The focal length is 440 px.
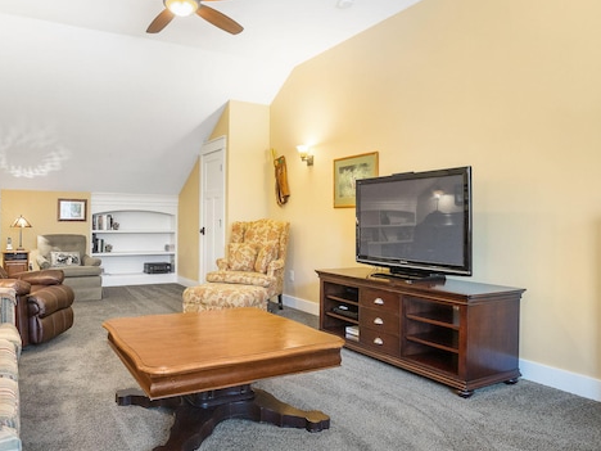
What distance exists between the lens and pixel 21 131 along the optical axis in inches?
201

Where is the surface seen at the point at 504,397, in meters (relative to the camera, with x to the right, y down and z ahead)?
(1.18, 1.00, 2.67)

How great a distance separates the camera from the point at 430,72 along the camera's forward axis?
3634 mm

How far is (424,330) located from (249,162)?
3282 mm

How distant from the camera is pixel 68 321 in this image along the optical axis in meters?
3.76

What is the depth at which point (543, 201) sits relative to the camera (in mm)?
2932

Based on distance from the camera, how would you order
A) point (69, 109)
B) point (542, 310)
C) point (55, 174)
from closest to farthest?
point (542, 310)
point (69, 109)
point (55, 174)

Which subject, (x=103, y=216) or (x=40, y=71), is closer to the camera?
(x=40, y=71)

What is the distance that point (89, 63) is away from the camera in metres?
4.49

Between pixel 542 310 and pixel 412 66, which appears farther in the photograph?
pixel 412 66

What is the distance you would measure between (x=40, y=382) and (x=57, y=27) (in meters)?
3.25

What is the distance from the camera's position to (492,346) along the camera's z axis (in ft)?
9.14

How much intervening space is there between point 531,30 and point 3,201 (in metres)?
6.58

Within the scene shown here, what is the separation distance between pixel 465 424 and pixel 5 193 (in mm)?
6499

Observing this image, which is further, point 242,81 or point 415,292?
point 242,81

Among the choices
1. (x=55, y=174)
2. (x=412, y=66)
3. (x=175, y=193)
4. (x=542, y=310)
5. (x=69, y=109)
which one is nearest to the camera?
(x=542, y=310)

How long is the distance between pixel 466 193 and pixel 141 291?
16.2ft

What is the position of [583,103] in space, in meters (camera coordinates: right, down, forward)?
(1.65, -0.71, 2.76)

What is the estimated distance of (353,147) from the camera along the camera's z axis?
440 centimetres

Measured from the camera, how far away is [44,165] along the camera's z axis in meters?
5.82

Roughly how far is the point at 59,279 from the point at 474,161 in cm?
366

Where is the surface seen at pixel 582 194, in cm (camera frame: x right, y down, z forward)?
(165, -18, 275)

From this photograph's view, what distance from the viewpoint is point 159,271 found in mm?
7115
